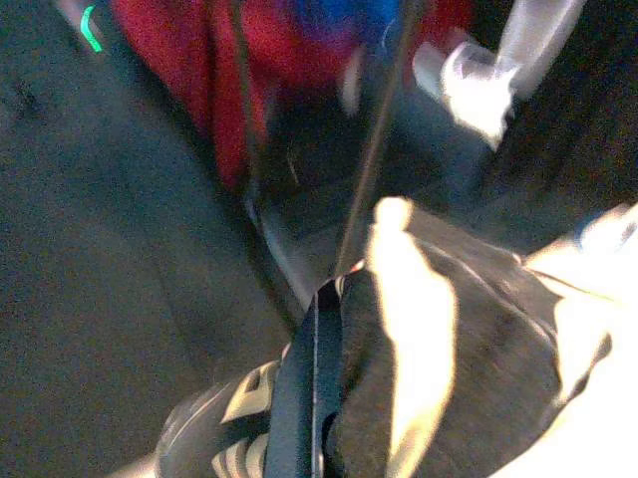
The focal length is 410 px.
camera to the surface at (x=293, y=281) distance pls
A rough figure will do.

~87 cm

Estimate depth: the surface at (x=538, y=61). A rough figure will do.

~69 cm

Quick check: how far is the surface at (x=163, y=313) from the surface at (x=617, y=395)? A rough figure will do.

~90 cm

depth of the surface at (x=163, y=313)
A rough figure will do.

~91 cm

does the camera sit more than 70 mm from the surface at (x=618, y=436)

yes

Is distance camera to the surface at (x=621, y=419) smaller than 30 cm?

yes

